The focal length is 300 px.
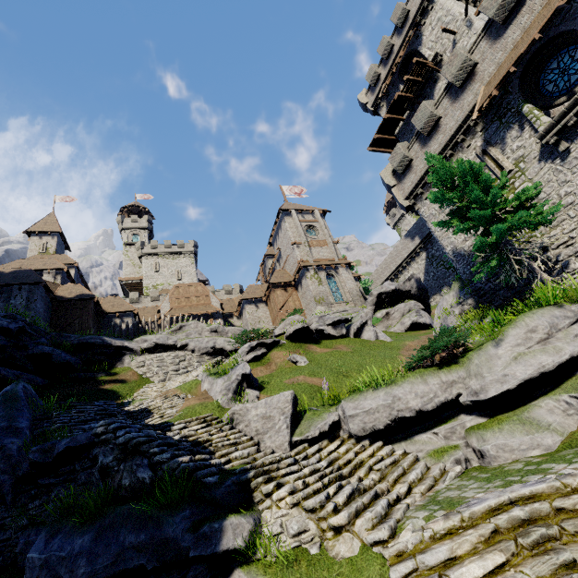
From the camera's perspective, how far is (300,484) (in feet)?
20.9

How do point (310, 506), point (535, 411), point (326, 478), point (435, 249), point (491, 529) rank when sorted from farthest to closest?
1. point (435, 249)
2. point (535, 411)
3. point (326, 478)
4. point (310, 506)
5. point (491, 529)

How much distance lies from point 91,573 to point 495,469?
8.27 m

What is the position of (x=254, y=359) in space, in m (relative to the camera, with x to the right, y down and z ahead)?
(-1.97, 4.03, 16.76)

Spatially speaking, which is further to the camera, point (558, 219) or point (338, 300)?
point (338, 300)

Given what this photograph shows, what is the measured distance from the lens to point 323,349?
18.5 m

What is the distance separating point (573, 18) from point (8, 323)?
3033cm

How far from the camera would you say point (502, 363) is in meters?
7.63

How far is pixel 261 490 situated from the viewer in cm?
634

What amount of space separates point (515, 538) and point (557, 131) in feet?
55.8

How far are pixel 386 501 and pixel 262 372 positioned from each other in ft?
33.6

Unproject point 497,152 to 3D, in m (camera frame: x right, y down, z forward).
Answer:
(11.55, -7.53, 16.41)

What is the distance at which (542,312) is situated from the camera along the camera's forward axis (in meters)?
8.17

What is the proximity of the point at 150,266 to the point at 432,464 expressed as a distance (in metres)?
59.6

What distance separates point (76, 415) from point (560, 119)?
23.7 m

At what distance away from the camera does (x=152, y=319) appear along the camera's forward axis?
113ft

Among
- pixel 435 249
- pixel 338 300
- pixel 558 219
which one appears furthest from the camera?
pixel 435 249

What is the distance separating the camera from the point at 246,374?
12.7 m

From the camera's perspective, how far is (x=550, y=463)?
564 cm

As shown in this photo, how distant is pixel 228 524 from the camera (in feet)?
17.6

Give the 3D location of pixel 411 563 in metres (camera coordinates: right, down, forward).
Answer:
(1.77, 3.99, 4.25)

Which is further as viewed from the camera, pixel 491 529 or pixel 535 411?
pixel 535 411

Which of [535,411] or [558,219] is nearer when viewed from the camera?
[535,411]
